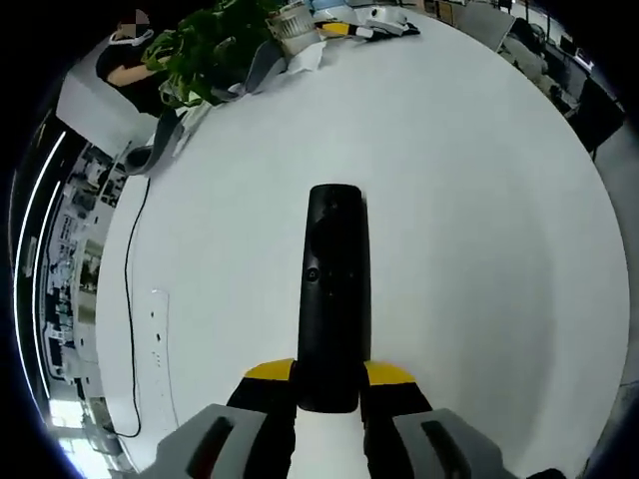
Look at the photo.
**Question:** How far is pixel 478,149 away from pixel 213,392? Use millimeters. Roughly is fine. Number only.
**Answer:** 325

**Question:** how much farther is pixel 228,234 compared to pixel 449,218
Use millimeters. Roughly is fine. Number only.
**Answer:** 54

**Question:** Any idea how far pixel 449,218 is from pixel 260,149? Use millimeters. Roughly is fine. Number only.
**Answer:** 201

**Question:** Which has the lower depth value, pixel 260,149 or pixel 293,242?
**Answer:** pixel 293,242

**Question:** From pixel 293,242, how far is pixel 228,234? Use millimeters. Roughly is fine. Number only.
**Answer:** 73

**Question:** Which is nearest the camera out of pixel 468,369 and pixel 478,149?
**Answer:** pixel 468,369

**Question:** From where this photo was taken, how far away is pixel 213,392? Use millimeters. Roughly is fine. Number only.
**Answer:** 143

